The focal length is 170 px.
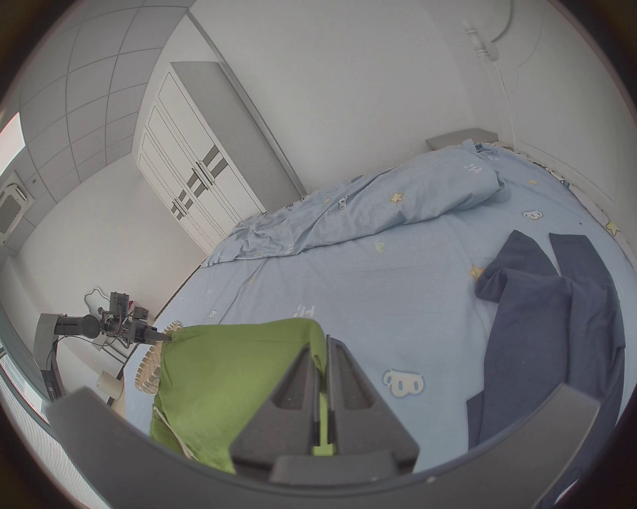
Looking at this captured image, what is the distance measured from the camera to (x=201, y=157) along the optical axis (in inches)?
43.48

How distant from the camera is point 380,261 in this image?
35.6cm

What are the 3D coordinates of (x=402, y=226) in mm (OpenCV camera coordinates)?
(216, -72, 405)

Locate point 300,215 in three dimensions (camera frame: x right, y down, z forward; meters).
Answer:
(-0.068, -0.154, 0.666)

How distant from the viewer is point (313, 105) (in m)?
1.06

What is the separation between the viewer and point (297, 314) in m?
0.35

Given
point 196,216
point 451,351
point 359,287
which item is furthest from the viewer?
point 196,216

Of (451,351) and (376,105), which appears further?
(376,105)

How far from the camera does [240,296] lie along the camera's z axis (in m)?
0.53

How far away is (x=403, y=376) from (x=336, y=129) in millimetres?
1480

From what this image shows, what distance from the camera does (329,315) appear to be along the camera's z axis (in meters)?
0.31

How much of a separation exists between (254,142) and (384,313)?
5.135 feet

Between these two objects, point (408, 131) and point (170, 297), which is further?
point (170, 297)

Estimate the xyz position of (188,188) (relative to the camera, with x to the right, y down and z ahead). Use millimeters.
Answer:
(-1291, -660, 1404)

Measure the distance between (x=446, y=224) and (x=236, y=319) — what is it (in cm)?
59.0

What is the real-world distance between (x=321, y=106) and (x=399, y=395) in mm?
1571

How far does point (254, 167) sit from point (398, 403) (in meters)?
1.50

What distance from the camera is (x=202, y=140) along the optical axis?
99.6 cm

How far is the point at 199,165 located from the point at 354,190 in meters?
1.38

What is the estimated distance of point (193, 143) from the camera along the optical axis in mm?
1028

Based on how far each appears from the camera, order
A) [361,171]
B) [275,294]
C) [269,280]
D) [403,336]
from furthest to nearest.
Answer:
[361,171] > [269,280] > [275,294] > [403,336]

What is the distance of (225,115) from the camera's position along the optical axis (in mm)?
1008

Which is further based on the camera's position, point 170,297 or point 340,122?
point 170,297
